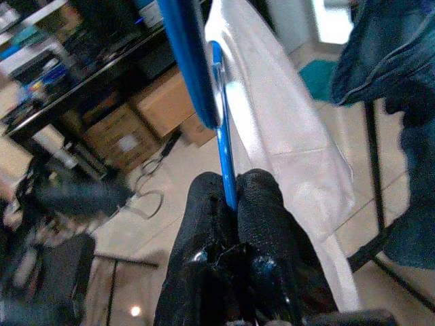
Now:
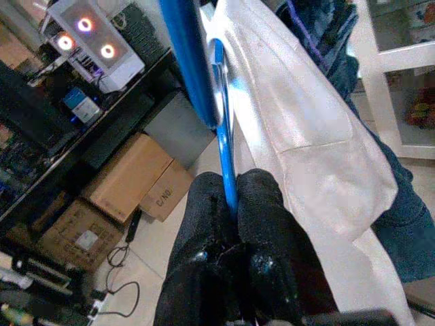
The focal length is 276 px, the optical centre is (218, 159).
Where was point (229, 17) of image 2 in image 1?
moved
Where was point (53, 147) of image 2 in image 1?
[114, 44]
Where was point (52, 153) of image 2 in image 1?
[113, 50]
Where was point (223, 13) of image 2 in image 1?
moved
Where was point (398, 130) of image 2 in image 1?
out of view
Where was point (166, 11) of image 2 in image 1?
on the gripper
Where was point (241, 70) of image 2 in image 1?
moved
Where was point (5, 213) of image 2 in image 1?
[64, 96]
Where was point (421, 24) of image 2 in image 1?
out of view
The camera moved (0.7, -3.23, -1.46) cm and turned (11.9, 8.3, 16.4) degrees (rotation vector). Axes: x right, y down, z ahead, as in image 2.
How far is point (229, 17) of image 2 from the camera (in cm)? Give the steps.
Same point in image 1: it moved, so can't triangulate
Depth by eye ≈ 16.4 cm
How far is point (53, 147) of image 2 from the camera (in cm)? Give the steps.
Same point in image 1: (114, 44)
Lens distortion: small
With the camera's turn undone = (114, 44) rotated by (-11.9, -8.3, -16.4) degrees = (51, 140)
Disparity in y = 140 - 147 = -7 px, too small to triangulate
Depth by eye ≈ 126.6 cm
